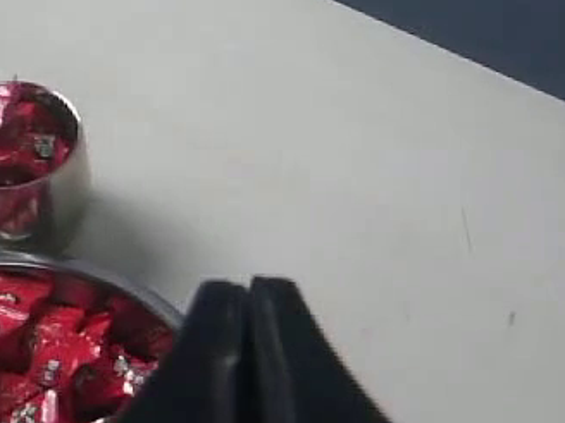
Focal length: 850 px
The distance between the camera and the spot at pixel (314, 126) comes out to five hundred thirty-three millimetres.
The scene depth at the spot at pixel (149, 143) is five hundred five millimetres.
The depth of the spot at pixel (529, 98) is five hundred seventy-seven millimetres.
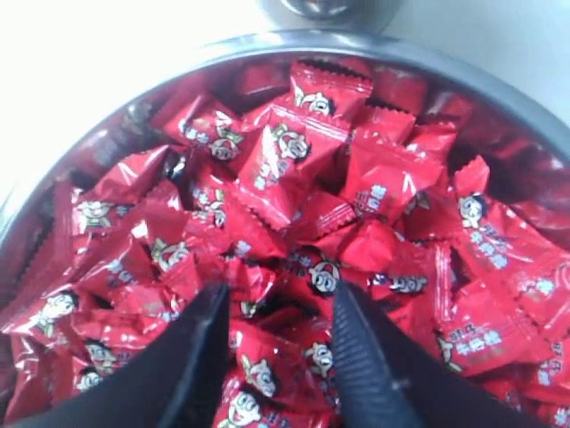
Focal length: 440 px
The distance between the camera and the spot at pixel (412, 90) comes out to one hundred fifty-four millimetres.
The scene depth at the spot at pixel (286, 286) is one hundred fifty-five millimetres.
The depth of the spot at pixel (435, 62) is one hundred forty-four millimetres.
